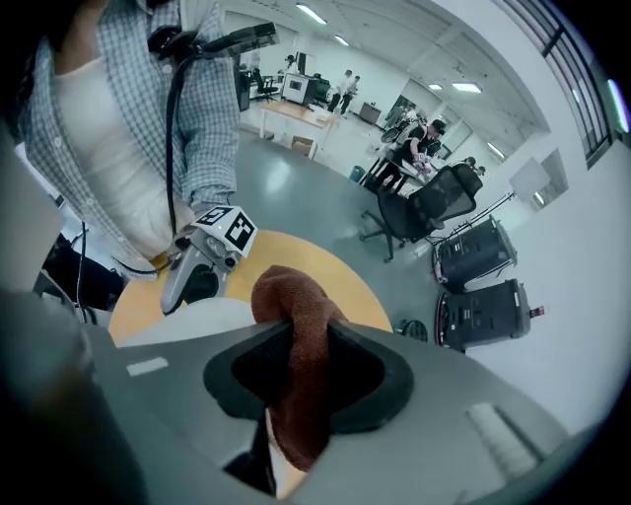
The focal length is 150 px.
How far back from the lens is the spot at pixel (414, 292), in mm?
1408mm
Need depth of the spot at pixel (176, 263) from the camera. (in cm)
16.8cm
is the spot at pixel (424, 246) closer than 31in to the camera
no
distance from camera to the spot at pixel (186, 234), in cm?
18.8cm
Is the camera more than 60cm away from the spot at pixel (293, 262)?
no
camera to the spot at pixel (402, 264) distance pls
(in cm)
151.4cm
